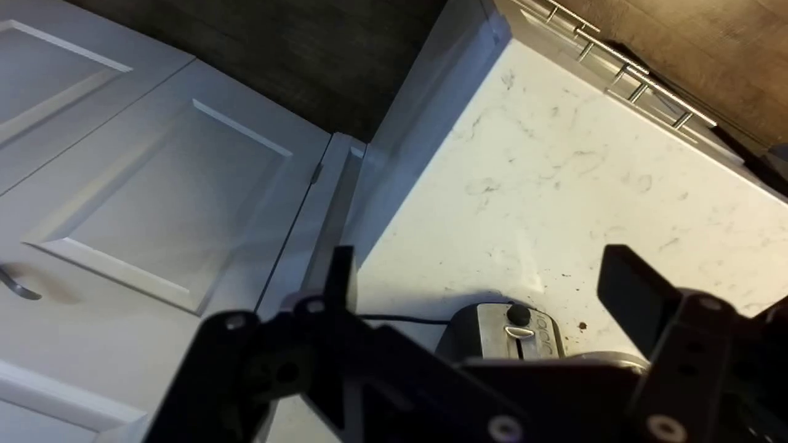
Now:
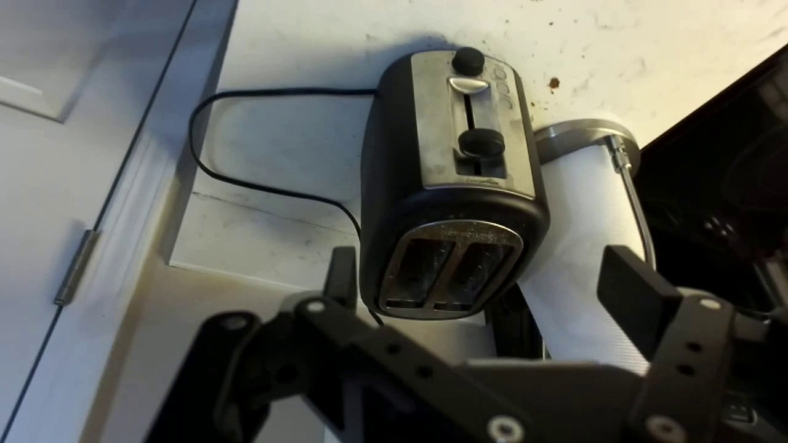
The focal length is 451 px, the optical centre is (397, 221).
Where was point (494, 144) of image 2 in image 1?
hidden
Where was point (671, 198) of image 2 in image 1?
hidden
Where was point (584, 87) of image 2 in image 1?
[606, 330]
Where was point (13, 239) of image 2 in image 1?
hidden
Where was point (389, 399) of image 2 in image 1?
on the gripper
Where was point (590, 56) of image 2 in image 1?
hidden
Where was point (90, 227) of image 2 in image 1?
hidden
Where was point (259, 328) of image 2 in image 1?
on the gripper
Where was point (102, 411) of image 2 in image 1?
out of view
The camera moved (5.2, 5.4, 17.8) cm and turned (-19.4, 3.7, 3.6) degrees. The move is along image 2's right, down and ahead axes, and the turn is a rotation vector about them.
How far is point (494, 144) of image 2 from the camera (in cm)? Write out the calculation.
Same point in image 1: hidden, so can't triangulate
Estimated depth ≈ 33.4 cm
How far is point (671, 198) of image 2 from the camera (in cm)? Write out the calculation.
Same point in image 1: hidden, so can't triangulate
Estimated depth ≈ 113.3 cm
